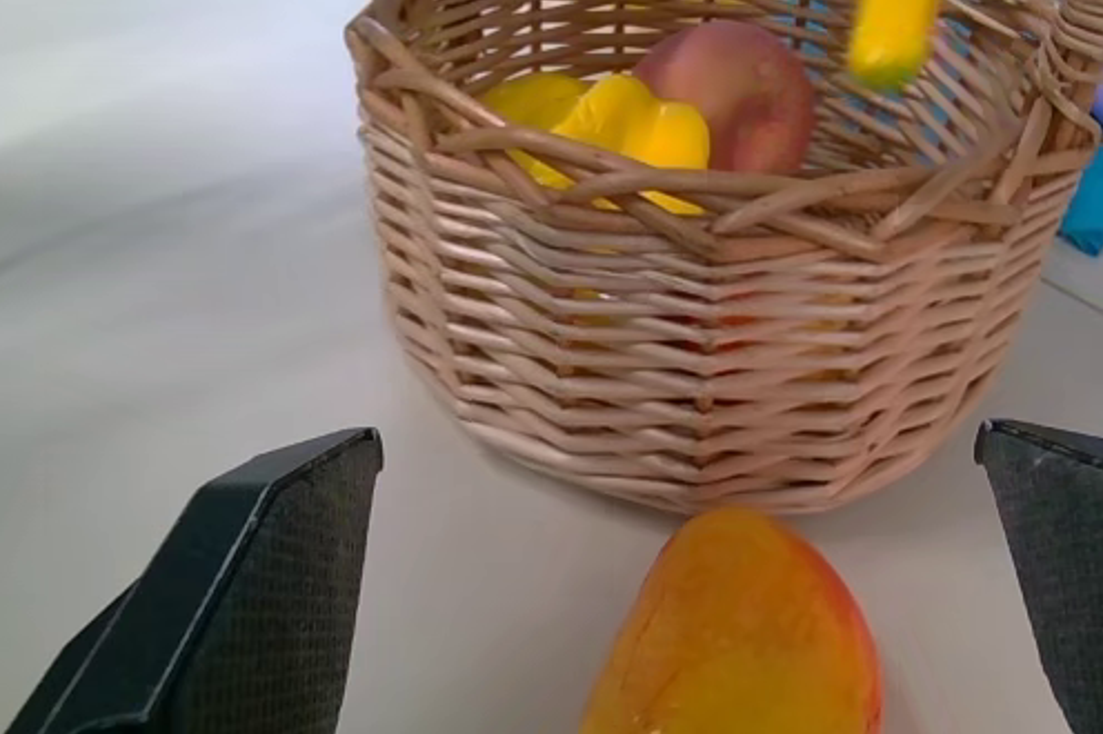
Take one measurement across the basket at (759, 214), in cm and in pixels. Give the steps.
True size: about 16.3 cm
Edges: (382, 248), (1075, 187)
Size in pixels = sqrt((1075 - 382)^2 + (248 - 187)^2) = 696 px
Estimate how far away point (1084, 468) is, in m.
0.082
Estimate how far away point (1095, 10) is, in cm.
17.0
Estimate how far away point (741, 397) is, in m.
0.187
